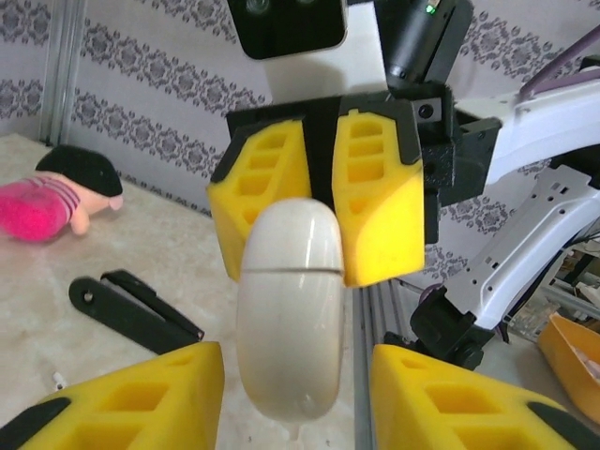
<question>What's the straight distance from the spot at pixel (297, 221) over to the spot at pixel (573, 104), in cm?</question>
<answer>Around 31.2 centimeters.</answer>
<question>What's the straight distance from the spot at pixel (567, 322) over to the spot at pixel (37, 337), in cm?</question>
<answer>Around 92.7 centimeters.</answer>
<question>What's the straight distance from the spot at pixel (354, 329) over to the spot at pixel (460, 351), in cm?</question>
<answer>Around 19.5 centimeters.</answer>
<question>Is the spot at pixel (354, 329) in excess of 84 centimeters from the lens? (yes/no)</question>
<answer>No.</answer>
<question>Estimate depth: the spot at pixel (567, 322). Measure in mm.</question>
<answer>Around 765 millimeters.</answer>
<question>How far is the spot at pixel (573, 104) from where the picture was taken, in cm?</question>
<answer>Around 28.6 centimeters.</answer>
